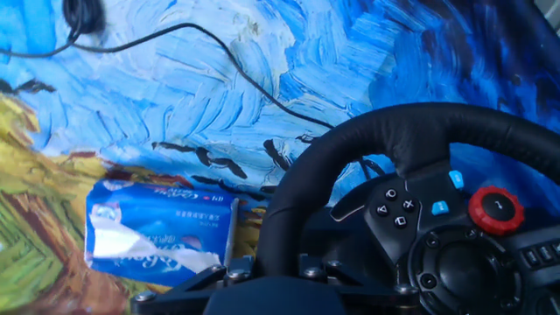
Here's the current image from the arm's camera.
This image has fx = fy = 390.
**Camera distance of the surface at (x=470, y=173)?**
Around 39.9 cm.

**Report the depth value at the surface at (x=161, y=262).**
It's roughly 37.9 cm from the lens.

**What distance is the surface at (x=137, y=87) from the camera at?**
38.8 cm.

